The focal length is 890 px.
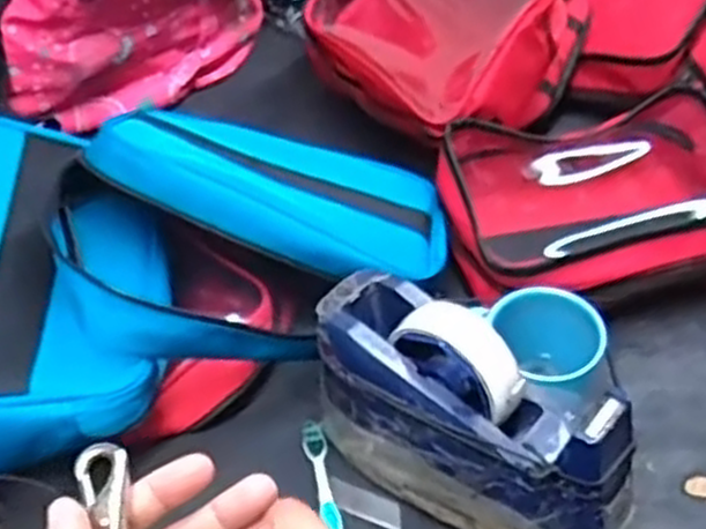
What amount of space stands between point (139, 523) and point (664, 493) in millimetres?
358

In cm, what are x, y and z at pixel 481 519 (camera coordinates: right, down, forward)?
(7.6, 15.2, 51.0)

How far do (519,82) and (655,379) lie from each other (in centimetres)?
26.4

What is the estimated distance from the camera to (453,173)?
679 millimetres

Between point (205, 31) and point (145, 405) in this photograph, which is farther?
point (205, 31)

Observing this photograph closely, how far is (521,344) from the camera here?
60.8cm

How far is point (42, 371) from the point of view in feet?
1.748

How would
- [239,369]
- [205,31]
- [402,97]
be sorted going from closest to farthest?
[239,369]
[402,97]
[205,31]

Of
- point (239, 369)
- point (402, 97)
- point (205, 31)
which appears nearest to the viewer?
point (239, 369)

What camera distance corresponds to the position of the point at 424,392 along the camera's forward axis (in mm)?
500

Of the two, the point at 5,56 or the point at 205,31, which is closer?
the point at 5,56

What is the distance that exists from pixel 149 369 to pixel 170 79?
1.376ft

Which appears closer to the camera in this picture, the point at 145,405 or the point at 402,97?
the point at 145,405

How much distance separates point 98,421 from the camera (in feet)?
1.737

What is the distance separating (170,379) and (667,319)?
0.368m

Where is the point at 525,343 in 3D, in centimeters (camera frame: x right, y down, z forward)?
(12.0, 5.5, 60.5)

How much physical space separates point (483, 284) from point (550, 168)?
142 mm

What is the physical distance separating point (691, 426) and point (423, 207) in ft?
0.871

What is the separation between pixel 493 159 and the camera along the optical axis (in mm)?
705

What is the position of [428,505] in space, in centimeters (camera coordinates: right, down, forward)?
(4.6, 14.9, 53.2)

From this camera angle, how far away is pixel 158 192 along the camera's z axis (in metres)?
0.601

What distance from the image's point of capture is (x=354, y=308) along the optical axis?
0.535 metres

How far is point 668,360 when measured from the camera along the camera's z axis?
0.628m
